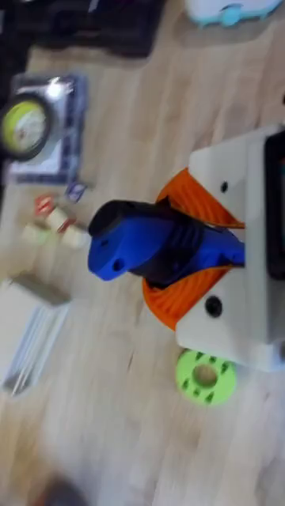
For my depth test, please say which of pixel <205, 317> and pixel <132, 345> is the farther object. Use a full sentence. Of pixel <205, 317> and pixel <132, 345>, the more remote from the camera is pixel <132, 345>.
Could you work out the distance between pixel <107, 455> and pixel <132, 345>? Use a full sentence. A string stretched from pixel <107, 455> to pixel <132, 345> would measure 202mm.
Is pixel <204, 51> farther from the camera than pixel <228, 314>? Yep
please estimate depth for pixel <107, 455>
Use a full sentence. The distance between the lens and pixel <107, 455> is 504mm.
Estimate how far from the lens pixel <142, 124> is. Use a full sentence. The camera sees pixel <142, 124> at a depth of 476mm.
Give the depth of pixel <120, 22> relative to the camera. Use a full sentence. Pixel <120, 22> has a depth from the camera of 418mm.
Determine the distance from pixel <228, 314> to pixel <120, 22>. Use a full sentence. The actual distance between pixel <228, 314> and pixel <120, 22> is close to 464mm.
